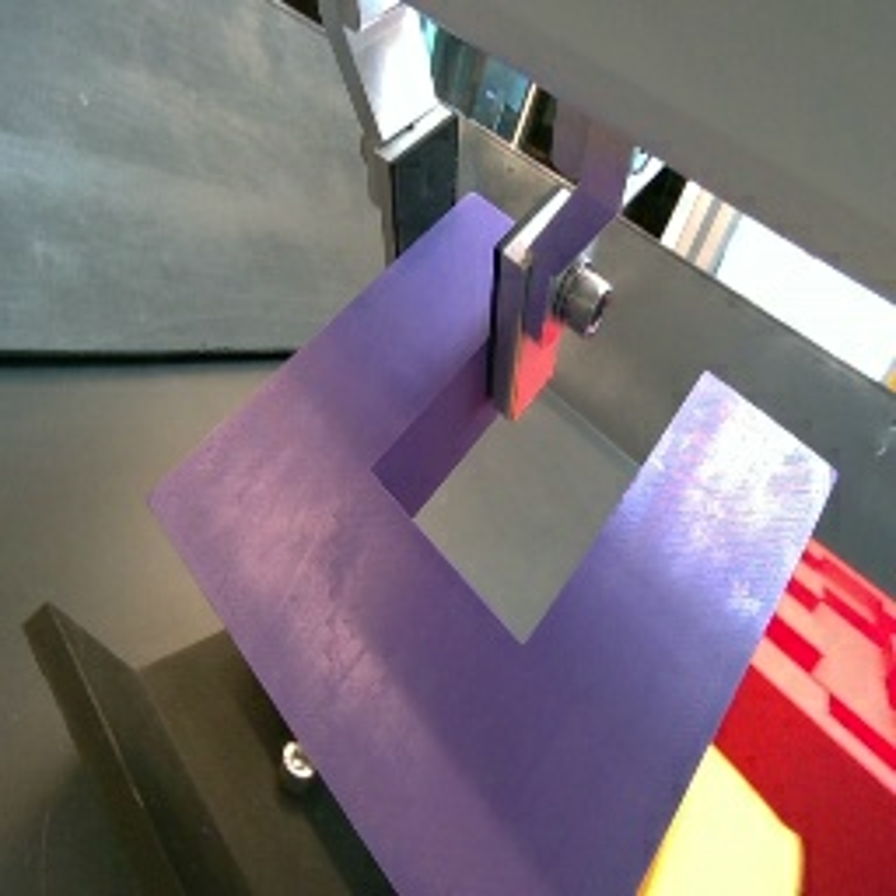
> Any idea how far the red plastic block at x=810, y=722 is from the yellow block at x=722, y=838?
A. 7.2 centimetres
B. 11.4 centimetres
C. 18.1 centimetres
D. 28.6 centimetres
A.
